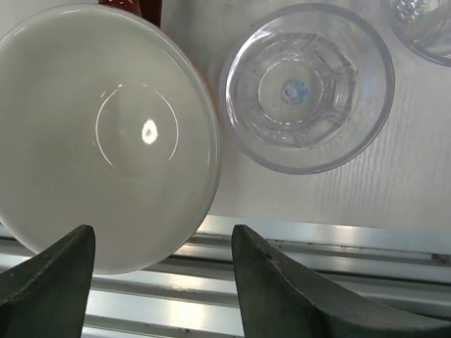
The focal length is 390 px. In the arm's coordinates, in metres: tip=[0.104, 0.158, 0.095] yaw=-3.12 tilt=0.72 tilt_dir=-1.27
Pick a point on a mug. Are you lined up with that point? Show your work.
Mug: at (94, 132)
Going straight down, the gripper lands at: (176, 214)
Error right in the image ≈ -0.062 m
Error up in the image ≈ 0.032 m
Image right, in the arm's axes = (cos(yaw), sin(yaw)) = (cos(-3.12), sin(-3.12)) = (-1.000, -0.022)
Image up, in the arm's axes = (-sin(yaw), cos(yaw)) = (0.022, -1.000)
Move = error right × image right + error up × image up = -0.062 × (-1.000, -0.022) + 0.032 × (0.022, -1.000) = (0.063, -0.031) m
Goal = tip + move = (0.104, 0.158) + (0.063, -0.031) = (0.167, 0.127) m
Distance to move = √(0.063² + (-0.031)²) = 0.070 m
Lined up (within 0.02 m)? 0.070 ≥ 0.02, so no
